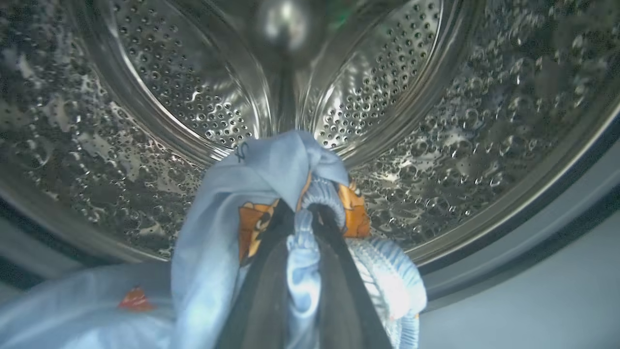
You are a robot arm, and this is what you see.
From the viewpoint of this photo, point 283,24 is 31 centimetres away.
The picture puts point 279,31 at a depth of 32 centimetres.
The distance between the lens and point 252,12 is 30 centimetres.
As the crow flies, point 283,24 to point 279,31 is 1 centimetre.
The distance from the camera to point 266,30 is 32 centimetres.
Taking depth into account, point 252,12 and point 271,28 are 3 centimetres apart.
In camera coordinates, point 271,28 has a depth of 32 centimetres.
